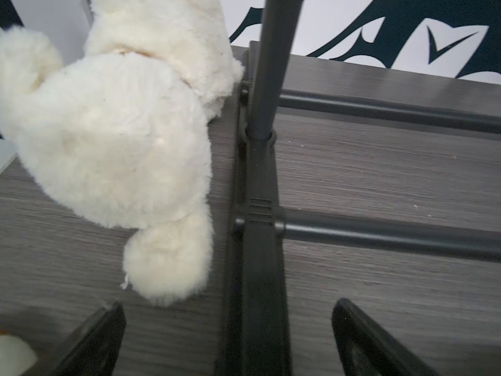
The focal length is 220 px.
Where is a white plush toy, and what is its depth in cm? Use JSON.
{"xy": [114, 136], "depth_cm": 10.9}
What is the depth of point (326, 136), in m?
0.261
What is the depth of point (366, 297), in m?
0.156
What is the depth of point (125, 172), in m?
0.114
